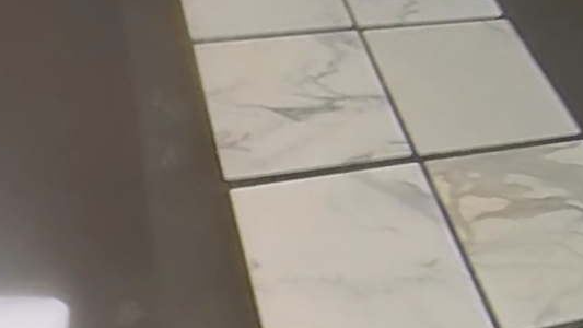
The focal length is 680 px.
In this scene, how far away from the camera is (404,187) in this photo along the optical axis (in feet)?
3.249

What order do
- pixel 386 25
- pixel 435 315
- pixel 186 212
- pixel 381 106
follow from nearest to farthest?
pixel 435 315 < pixel 186 212 < pixel 381 106 < pixel 386 25

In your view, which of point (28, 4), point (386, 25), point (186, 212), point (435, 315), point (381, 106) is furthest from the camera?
point (28, 4)

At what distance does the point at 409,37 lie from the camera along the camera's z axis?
1.196m

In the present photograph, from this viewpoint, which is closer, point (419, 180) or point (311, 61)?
point (419, 180)

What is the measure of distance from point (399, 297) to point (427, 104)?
35.6 centimetres

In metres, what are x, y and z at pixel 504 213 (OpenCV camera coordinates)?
(0.310, 0.072, 0.979)

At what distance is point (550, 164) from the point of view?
1.043 m

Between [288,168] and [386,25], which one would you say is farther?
[386,25]

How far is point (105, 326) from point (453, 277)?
0.455 m

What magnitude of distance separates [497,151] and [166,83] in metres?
0.547

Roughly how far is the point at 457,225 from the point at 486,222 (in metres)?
0.046

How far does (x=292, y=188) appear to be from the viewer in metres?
0.985

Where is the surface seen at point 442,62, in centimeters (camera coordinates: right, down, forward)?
(25.8, -17.3, 116.0)

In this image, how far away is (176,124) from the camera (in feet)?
3.508

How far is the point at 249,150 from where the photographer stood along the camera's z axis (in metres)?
1.015

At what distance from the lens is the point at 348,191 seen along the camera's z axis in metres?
0.986

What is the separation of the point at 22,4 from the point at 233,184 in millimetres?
1135

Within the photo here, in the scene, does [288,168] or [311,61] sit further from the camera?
[311,61]

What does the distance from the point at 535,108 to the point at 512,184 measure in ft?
0.514

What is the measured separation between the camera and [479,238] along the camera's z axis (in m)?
0.951

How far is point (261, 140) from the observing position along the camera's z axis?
102.6cm

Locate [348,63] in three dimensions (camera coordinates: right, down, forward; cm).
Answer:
(9.6, -16.8, 114.9)
